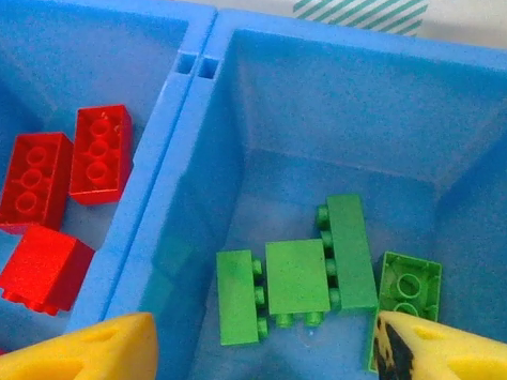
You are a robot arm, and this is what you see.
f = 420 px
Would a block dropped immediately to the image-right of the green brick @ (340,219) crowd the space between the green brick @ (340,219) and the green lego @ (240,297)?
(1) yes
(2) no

2

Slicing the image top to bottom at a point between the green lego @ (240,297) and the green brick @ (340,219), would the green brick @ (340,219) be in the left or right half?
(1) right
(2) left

1

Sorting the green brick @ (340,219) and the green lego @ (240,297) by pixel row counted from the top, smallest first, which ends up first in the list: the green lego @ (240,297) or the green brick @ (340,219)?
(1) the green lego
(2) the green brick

2

